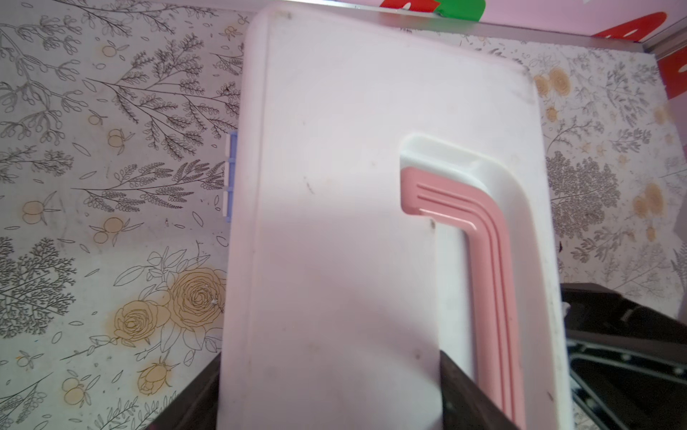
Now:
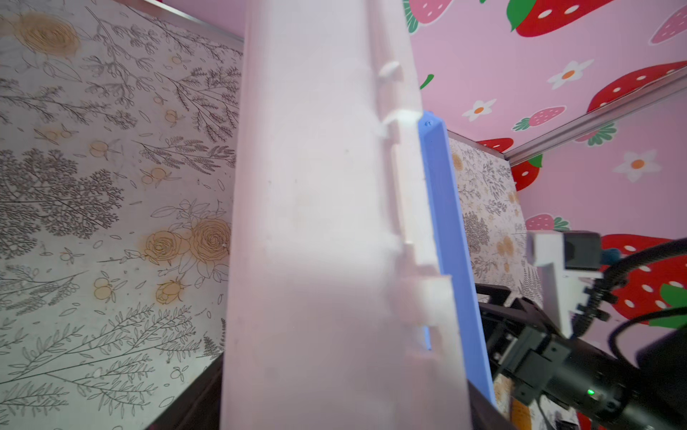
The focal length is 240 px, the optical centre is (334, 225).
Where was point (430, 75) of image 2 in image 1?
out of view
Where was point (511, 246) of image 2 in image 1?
[658, 198]
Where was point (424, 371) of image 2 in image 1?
moved
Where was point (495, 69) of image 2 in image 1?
out of view
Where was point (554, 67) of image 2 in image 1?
out of view
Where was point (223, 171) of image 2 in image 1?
[197, 199]
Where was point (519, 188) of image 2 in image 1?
[672, 96]
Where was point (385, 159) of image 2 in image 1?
moved
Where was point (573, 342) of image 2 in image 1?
out of view
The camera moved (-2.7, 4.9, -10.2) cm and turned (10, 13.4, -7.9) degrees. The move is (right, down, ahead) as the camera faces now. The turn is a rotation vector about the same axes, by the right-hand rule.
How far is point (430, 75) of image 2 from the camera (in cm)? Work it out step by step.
Match in image 1: out of view, so can't triangulate
Depth: about 43.0 cm
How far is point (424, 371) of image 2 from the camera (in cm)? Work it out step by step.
Match in image 1: it moved, so can't triangulate
Depth: about 6.4 cm
